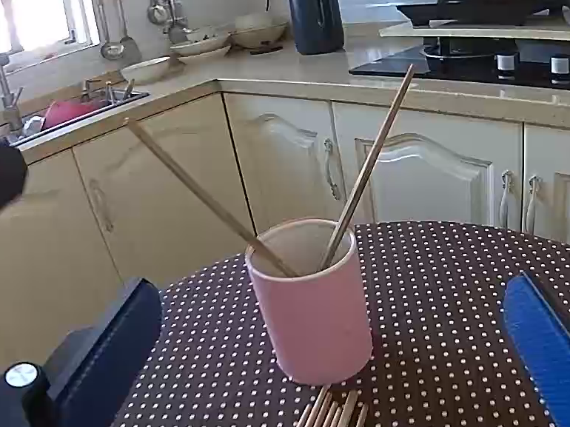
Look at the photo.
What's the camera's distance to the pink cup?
30.1 centimetres.
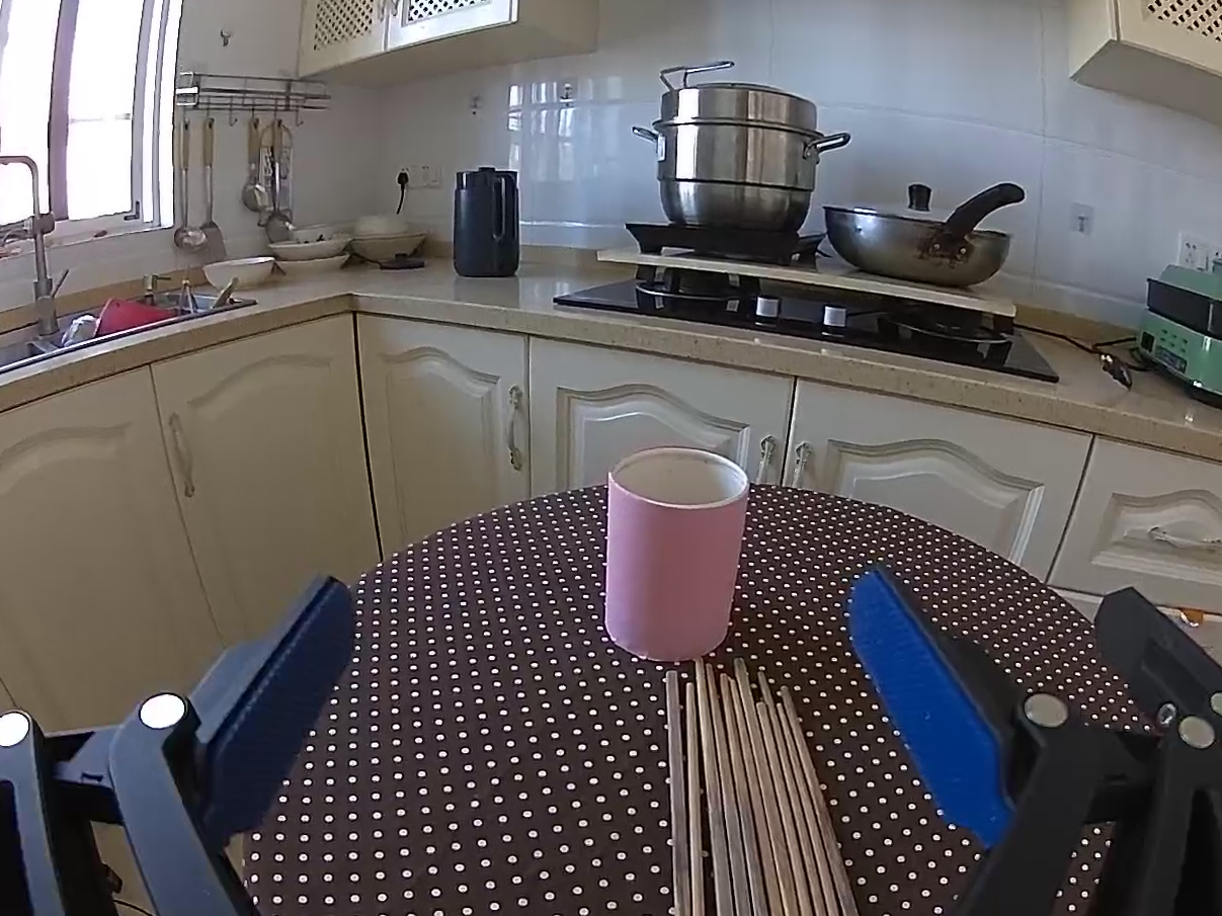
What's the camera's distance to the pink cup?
34.3 centimetres.
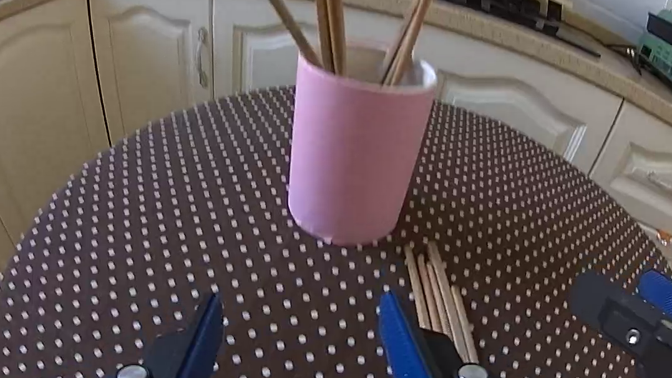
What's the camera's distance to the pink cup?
19.7 centimetres.
